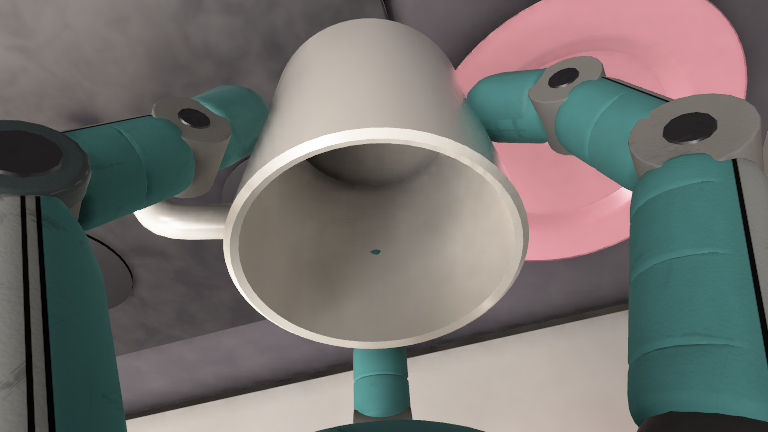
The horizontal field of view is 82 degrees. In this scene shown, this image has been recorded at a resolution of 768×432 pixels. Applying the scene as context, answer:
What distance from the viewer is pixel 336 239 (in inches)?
7.33

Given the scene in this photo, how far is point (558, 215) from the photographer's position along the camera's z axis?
1.421 feet

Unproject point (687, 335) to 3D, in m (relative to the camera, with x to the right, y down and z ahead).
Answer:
(0.042, 0.017, 0.062)

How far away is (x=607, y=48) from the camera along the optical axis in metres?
0.33

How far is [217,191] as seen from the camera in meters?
0.39

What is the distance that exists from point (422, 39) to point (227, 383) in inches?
22.64

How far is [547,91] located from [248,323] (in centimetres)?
46.0

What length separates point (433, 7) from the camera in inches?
12.33

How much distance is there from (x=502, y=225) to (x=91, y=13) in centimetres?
30.8

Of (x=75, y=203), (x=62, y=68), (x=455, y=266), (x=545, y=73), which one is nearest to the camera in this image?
(x=75, y=203)

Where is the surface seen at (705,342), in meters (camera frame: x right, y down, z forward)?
(0.044, 0.017, 0.061)

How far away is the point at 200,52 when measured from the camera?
312mm

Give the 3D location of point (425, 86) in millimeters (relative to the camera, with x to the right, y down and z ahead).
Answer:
(12, -37, 126)

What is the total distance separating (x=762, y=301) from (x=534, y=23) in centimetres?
28.9

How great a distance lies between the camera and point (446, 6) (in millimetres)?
313

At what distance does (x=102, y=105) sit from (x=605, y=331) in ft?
1.75

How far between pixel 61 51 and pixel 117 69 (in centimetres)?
3.5

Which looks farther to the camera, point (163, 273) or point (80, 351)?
point (163, 273)

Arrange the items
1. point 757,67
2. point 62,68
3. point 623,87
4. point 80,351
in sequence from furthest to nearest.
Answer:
1. point 757,67
2. point 62,68
3. point 623,87
4. point 80,351

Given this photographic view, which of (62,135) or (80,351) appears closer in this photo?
(80,351)

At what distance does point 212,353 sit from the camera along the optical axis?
0.56 meters

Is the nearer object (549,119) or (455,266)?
(549,119)

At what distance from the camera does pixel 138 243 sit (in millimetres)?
422
